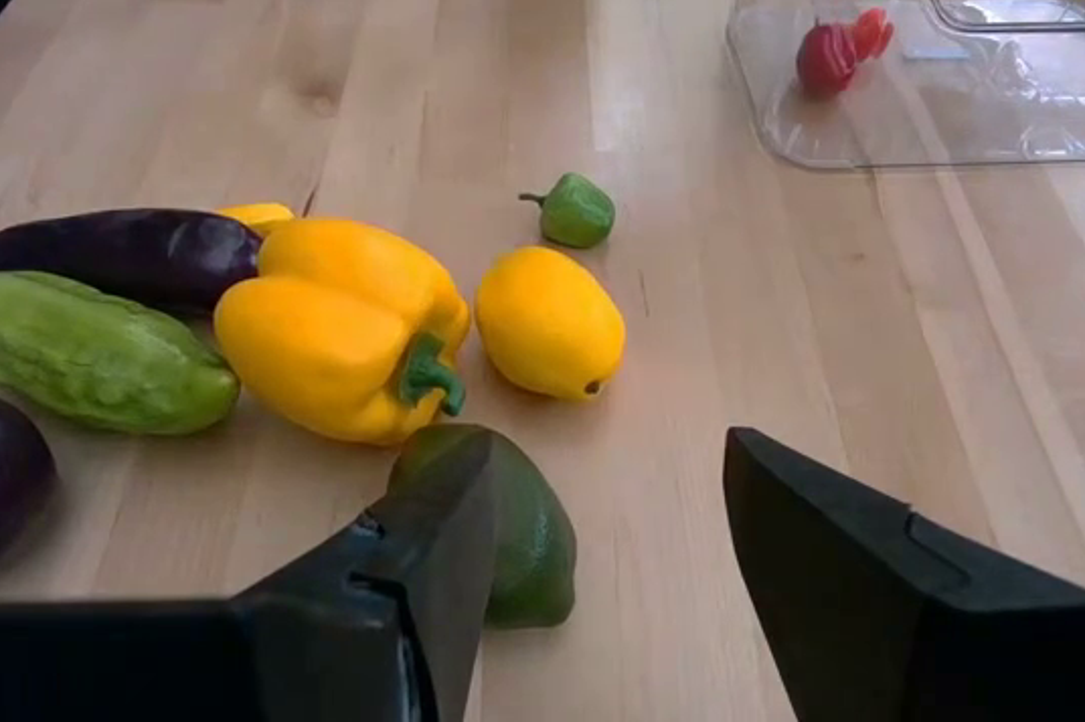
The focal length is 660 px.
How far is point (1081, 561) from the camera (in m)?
0.237
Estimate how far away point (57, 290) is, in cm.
24.3
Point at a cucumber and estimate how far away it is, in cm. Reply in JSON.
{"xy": [84, 352], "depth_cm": 23.0}
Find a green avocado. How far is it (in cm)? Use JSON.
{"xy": [523, 524], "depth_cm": 19.7}
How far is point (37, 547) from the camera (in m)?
0.239
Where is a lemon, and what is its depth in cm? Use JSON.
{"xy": [547, 320], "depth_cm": 24.1}
